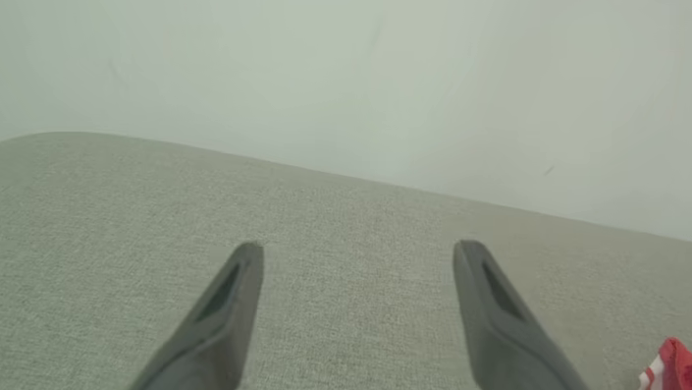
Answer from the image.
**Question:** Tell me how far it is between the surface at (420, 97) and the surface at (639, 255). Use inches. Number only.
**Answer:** 12.3

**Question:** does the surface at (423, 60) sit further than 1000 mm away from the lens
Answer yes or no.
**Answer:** no

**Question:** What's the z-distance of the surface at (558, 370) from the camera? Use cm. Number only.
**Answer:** 7.0

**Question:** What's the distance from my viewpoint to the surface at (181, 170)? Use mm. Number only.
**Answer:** 429

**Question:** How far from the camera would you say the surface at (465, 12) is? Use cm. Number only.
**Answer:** 57.5

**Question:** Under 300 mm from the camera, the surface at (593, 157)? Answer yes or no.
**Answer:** no

